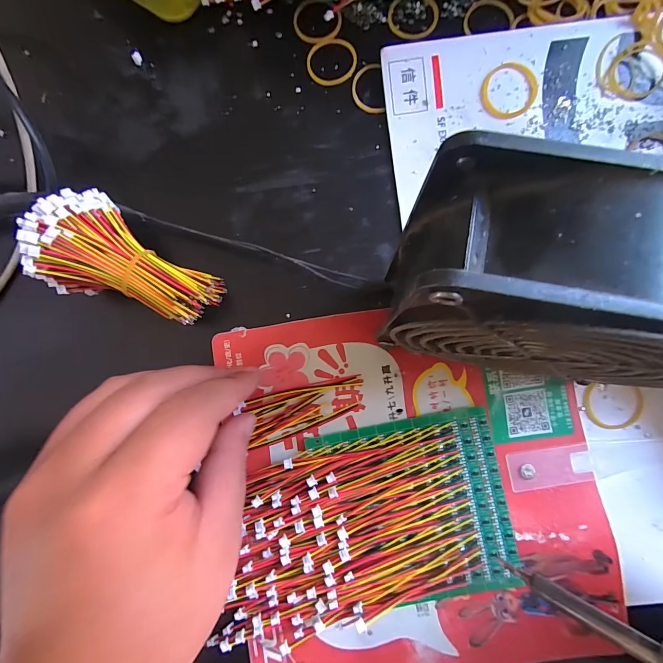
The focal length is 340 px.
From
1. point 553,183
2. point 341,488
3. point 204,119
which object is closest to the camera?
point 553,183

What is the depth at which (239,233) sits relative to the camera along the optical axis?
20.4 centimetres

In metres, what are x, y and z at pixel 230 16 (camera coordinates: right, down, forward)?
(-0.063, -0.197, 0.213)

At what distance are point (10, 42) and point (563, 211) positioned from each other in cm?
32.4

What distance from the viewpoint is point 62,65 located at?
0.214 m

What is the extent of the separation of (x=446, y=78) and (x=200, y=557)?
0.269 meters

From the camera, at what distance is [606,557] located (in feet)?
0.578

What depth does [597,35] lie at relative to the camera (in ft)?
0.656

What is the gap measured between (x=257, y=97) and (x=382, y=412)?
0.668ft

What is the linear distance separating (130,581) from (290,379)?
0.367 feet

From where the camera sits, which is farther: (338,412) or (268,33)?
(268,33)

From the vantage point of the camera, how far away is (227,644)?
0.178m

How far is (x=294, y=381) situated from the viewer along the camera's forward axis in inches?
7.70

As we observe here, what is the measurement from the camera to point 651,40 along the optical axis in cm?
20.0

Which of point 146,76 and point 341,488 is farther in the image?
point 146,76

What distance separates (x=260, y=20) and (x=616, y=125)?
224 mm

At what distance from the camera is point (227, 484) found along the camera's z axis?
0.483 feet

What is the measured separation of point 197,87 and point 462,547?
30.8 cm

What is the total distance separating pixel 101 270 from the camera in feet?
0.559

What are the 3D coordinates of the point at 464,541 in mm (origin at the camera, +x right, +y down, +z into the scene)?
(71, 112, 182)

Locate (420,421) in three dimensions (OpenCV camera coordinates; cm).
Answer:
(4.9, 5.0, 18.8)

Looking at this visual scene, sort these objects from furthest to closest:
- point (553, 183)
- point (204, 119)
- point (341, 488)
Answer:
1. point (204, 119)
2. point (341, 488)
3. point (553, 183)
